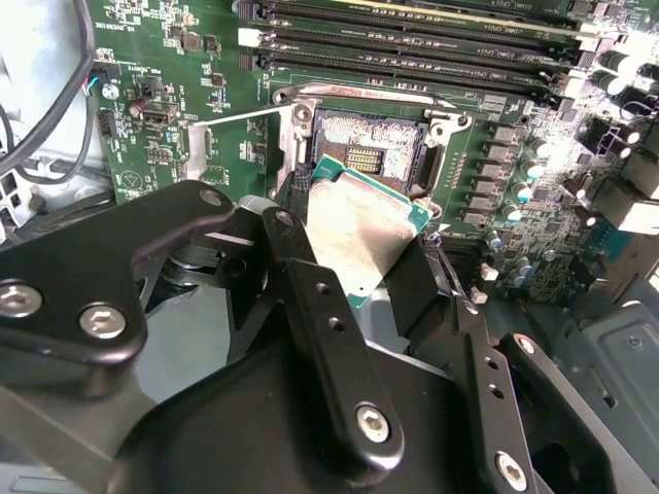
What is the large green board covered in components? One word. Motherboard
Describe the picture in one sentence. A black robotic gripper holds a square metal-topped processor near the open socket of a green computer motherboard.
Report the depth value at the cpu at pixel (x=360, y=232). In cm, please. 14.4 centimetres
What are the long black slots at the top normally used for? They are used to hold a computer's memory modules.
